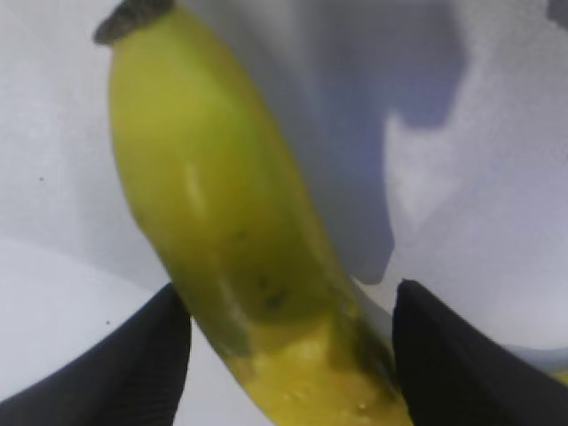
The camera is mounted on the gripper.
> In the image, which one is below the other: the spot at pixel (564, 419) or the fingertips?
the spot at pixel (564, 419)
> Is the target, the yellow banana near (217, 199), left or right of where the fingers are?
left
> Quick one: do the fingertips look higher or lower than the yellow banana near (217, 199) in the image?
lower
